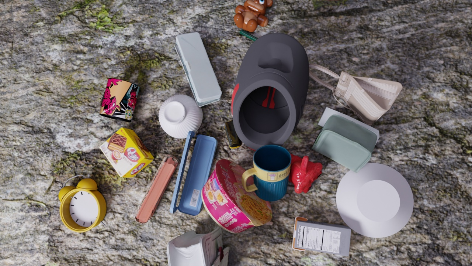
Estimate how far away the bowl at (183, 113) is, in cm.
87.8
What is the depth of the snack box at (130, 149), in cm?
88.7
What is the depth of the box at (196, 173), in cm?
84.9
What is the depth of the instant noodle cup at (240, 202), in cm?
78.2
